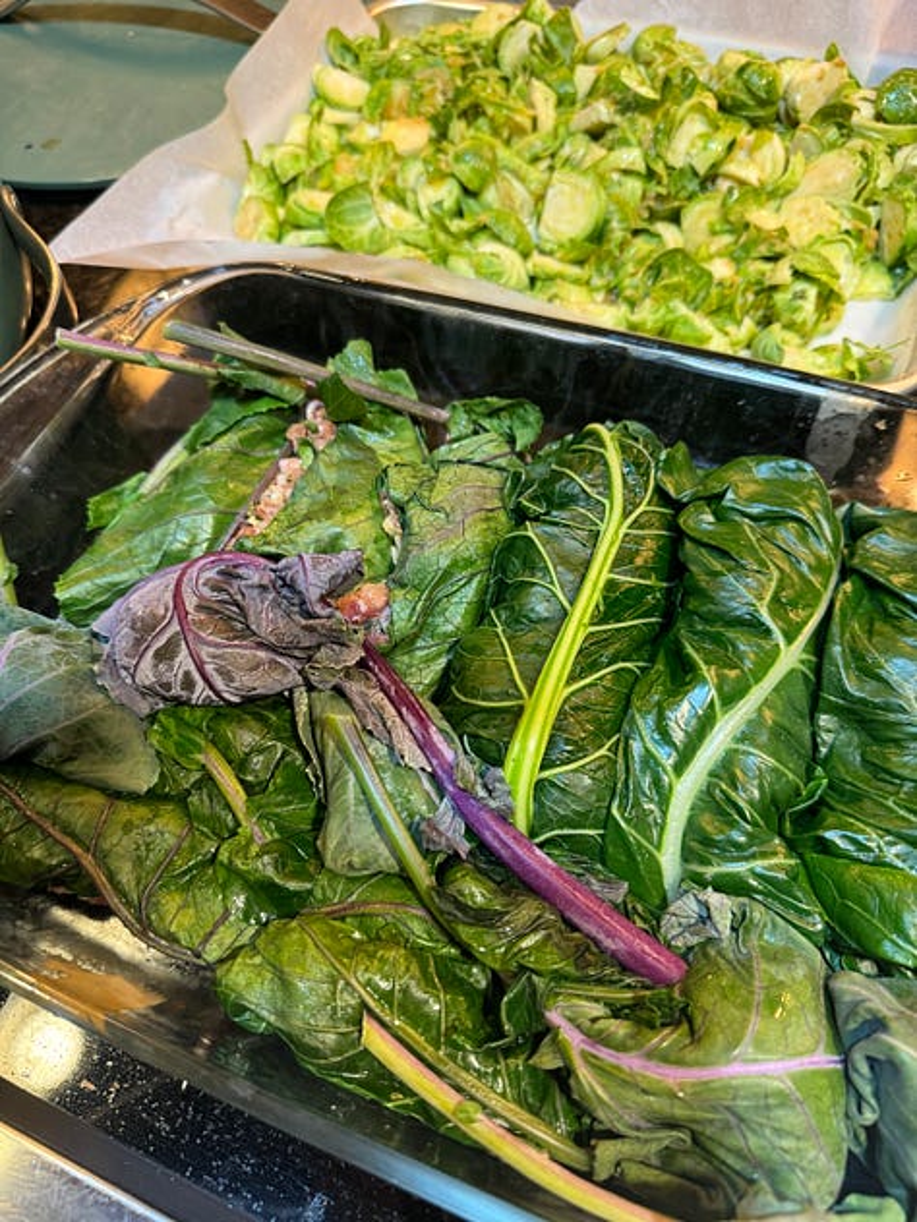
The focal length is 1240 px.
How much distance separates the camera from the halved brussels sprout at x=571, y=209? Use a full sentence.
The z-distance from the camera to the halved brussels sprout at x=571, y=209 is 51.7 cm.
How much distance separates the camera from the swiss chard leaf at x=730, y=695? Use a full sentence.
The z-distance from the camera to the swiss chard leaf at x=730, y=695 is 30.2 cm.
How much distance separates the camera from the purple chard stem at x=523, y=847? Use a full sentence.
The z-distance from the camera to the purple chard stem at x=523, y=847 is 30.3 cm.
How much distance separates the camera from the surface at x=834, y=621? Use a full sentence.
The z-distance from the camera to the surface at x=834, y=621 is 31.2 cm.
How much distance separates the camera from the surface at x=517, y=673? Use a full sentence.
The z-distance from the camera to the surface at x=517, y=673 is 33.2 cm.
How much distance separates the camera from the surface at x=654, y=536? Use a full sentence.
The z-distance from the camera to the surface at x=654, y=536 is 34.7 cm.
